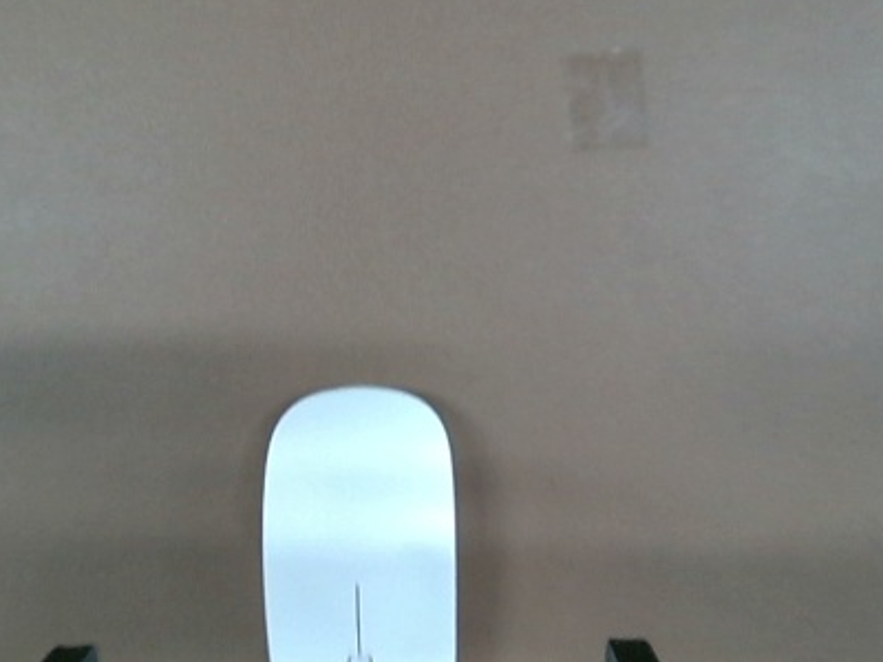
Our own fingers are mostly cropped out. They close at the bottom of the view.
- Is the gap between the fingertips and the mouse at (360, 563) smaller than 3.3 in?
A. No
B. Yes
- A
